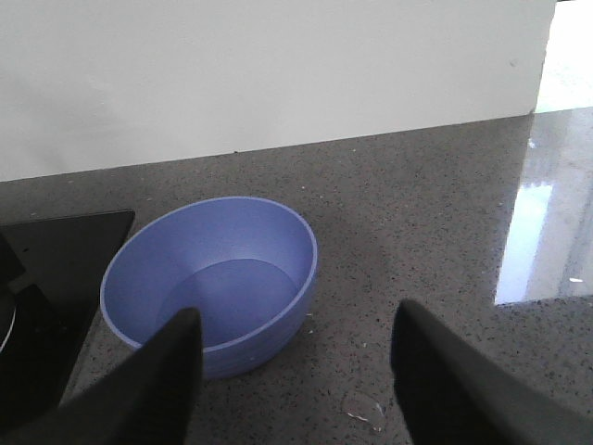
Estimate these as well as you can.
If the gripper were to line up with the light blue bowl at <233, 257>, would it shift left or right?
left
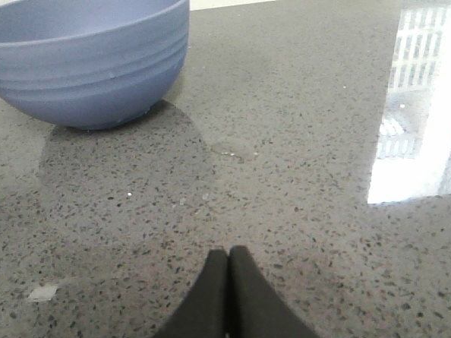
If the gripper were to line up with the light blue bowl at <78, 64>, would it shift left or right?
left
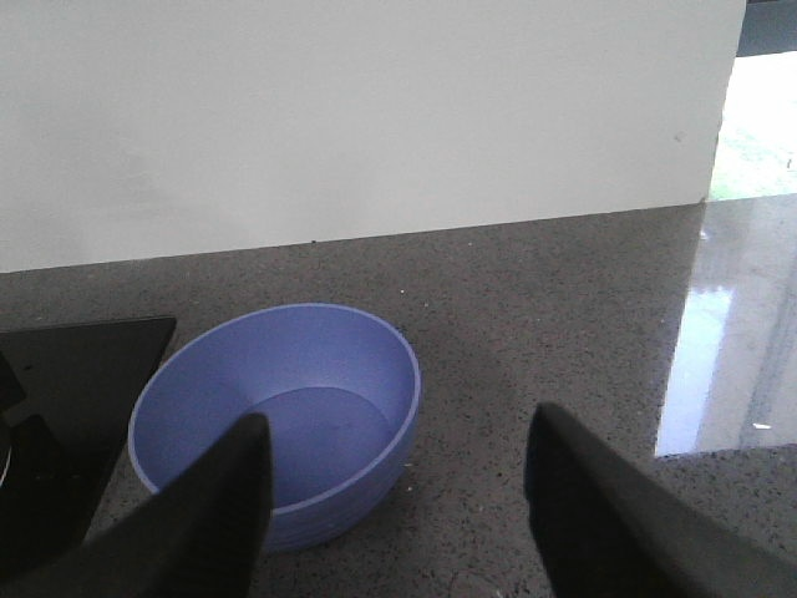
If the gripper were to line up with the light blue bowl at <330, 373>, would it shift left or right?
left
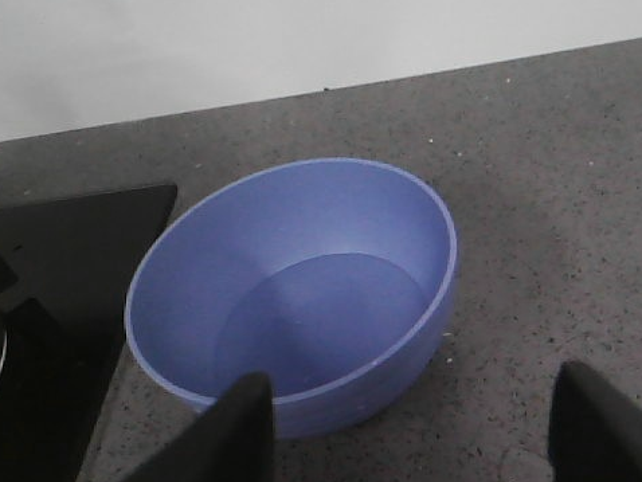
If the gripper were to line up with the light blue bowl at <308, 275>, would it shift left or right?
left
